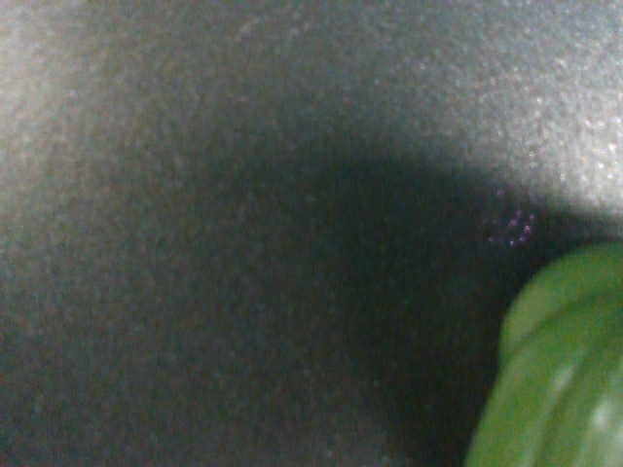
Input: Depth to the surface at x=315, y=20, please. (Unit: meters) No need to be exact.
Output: 0.08m
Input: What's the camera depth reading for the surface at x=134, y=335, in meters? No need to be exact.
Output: 0.08m
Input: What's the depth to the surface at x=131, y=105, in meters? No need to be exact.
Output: 0.08m
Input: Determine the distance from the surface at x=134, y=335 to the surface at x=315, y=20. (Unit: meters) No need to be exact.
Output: 0.05m
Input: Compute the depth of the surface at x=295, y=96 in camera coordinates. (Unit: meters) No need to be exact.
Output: 0.08m
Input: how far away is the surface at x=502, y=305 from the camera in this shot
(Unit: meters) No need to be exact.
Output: 0.08m
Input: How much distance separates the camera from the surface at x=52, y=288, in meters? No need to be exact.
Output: 0.08m
